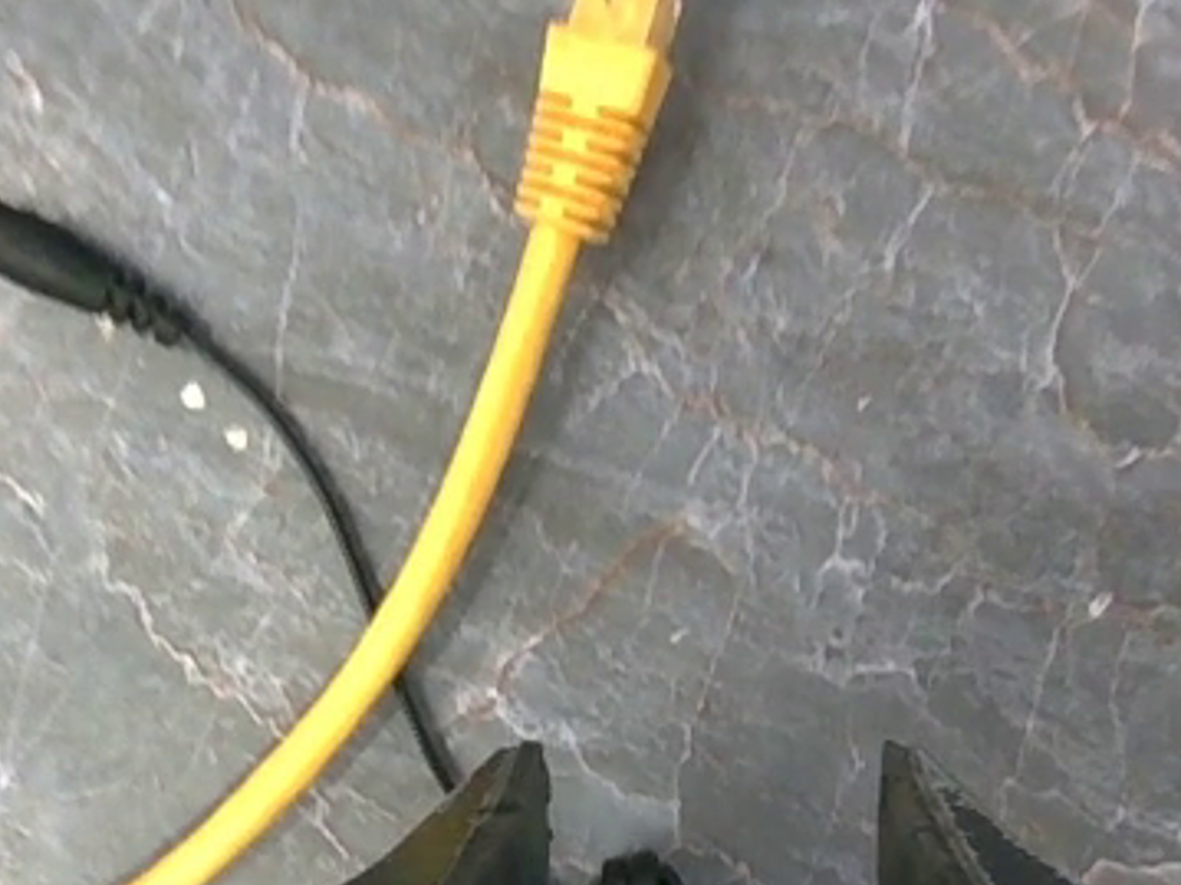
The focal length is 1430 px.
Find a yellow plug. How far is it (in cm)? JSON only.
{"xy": [603, 64], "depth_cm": 16.3}
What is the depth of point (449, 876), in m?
0.104
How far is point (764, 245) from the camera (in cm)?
18.4
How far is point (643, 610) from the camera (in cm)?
18.8
